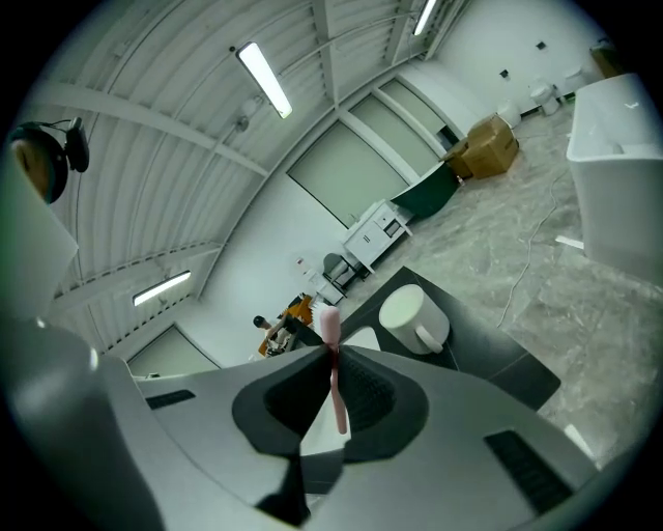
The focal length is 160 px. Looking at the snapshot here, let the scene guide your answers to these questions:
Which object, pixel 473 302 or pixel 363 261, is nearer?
pixel 473 302

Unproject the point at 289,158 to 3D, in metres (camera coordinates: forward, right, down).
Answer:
(2.843, -0.968, -2.362)

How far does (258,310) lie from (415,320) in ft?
14.34

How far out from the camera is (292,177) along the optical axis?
3.04 meters

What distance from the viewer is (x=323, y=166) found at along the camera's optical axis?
9.756 ft

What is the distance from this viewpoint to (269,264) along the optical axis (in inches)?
137.72

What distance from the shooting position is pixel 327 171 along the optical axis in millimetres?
3004

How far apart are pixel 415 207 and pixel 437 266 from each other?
155.5 cm

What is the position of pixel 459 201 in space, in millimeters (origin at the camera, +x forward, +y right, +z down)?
(2005, 1999, -1087)

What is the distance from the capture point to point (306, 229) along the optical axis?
3252mm

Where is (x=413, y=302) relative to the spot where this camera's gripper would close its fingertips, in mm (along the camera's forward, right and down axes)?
(116, 128, -2)

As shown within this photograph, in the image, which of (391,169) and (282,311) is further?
(282,311)

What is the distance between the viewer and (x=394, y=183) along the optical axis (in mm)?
3047

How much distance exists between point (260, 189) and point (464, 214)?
379.1cm

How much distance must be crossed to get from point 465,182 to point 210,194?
4575mm

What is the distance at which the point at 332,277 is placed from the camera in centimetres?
321.3

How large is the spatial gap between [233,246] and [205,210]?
1.27 metres

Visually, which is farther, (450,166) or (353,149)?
(353,149)

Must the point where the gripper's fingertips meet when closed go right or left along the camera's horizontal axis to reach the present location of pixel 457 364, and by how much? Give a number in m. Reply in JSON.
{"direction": "right", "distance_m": 0.191}

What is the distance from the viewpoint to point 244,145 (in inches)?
74.83

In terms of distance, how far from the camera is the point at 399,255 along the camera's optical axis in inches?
99.72

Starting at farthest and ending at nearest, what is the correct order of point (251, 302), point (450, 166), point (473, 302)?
point (251, 302) > point (450, 166) > point (473, 302)

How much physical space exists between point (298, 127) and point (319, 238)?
2.38 m

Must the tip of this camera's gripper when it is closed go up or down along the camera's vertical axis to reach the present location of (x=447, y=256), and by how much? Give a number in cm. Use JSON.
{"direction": "up", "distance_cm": 19.4}

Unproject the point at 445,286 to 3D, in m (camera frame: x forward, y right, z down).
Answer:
(1.265, 1.025, 0.162)

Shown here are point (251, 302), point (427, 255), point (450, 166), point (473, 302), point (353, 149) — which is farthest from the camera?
point (251, 302)

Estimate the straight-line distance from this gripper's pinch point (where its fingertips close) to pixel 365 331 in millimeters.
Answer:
393
